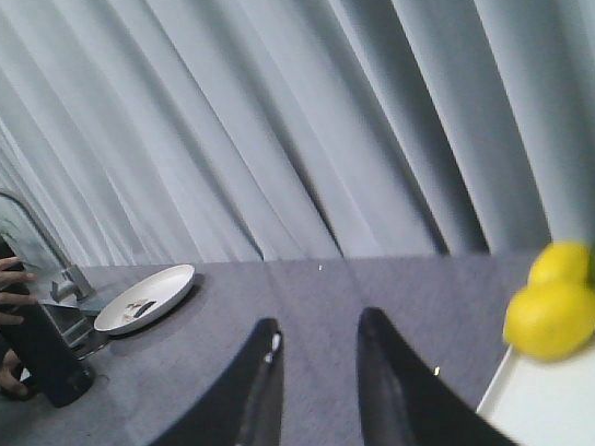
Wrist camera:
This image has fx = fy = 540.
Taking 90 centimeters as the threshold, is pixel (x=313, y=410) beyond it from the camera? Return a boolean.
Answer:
False
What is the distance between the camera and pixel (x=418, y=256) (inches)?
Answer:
31.4 inches
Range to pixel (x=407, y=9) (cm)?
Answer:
61.4 centimeters
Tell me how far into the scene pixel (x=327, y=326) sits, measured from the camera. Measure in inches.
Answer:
29.2 inches
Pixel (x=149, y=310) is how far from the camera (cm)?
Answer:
106.6 centimeters
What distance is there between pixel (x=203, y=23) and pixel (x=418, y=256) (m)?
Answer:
0.477 meters
